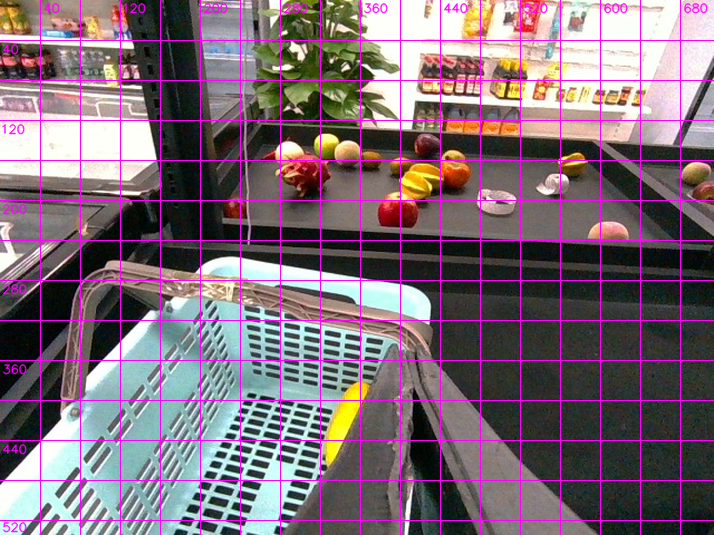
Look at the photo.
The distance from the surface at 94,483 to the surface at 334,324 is 27.1 cm.
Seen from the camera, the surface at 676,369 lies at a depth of 72.8 cm.
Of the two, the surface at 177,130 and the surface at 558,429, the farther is the surface at 177,130.
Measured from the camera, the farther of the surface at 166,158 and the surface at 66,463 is the surface at 166,158.
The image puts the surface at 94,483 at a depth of 38.8 cm.
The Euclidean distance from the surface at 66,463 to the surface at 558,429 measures 58.9 cm.
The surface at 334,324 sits 31.7 cm from the camera.
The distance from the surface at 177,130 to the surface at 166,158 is 5.3 cm.
